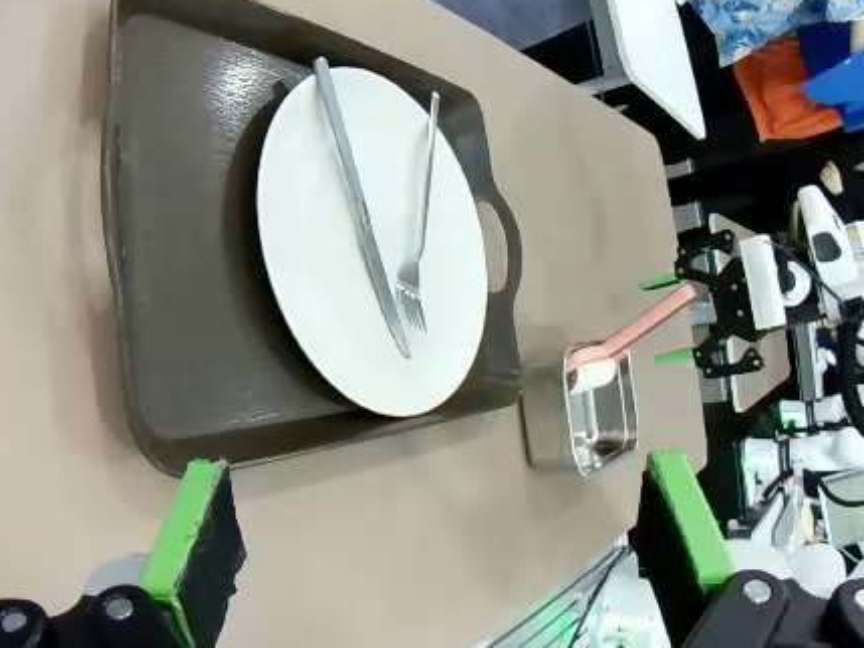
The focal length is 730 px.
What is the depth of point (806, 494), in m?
2.310
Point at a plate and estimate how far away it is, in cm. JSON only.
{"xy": [319, 280], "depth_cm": 46.7}
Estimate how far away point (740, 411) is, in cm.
204.5
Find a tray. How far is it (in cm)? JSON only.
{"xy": [220, 383], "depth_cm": 40.8}
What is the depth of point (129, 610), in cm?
10.2
